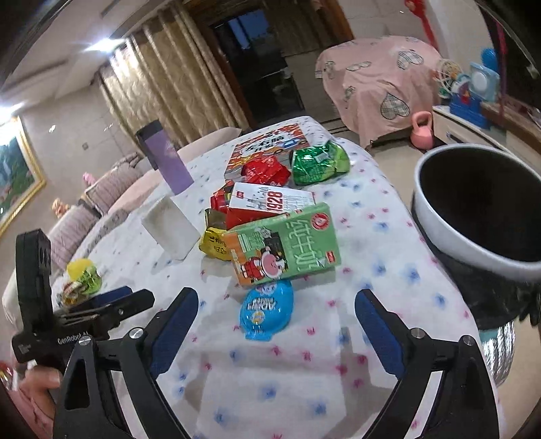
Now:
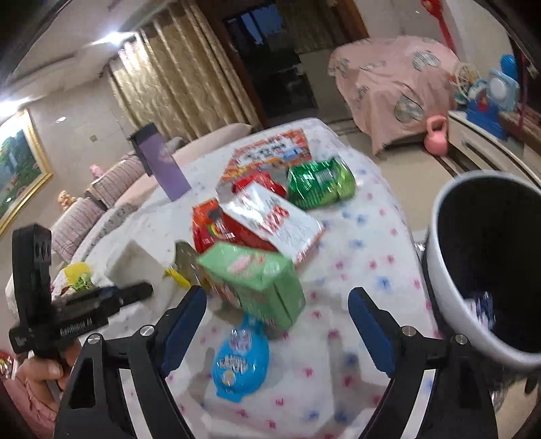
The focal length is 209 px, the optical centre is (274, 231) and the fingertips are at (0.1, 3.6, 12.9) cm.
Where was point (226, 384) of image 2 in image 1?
[256, 323]
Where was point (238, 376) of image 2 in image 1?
[267, 313]
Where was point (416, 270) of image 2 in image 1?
[407, 216]
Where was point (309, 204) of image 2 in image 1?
[312, 179]
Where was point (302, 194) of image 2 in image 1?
[306, 170]
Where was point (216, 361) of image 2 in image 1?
[244, 306]
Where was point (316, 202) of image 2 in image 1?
[318, 177]
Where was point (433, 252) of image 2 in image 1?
[420, 201]
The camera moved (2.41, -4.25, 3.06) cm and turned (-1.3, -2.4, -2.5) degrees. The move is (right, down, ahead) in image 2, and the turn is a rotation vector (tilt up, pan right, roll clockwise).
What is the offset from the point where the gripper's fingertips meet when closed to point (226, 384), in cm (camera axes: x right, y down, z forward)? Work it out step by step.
Same point in image 1: (256, 323)
Lens distortion: too large to triangulate
Depth by eye ≈ 11.3 cm
Right of the camera ≈ -3.4 cm
Down from the camera ≈ 10.6 cm
Offset = (right, down, depth) - fingertips = (-3.4, 10.6, 11.3) - (0.1, 3.6, 12.9) = (-3.5, 7.0, -1.6) cm
Would the fingertips close on that exact spot? no
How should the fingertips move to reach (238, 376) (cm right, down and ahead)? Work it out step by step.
Same point in image 1: (267, 313)
Lens distortion: too large to triangulate
Depth by eye ≈ 11.6 cm
Right of the camera ≈ -2.5 cm
Down from the camera ≈ 10.0 cm
Offset = (right, down, depth) - fingertips = (-2.5, 10.0, 11.6) - (0.1, 3.6, 12.9) = (-2.6, 6.4, -1.3) cm
Would the fingertips close on that exact spot? no
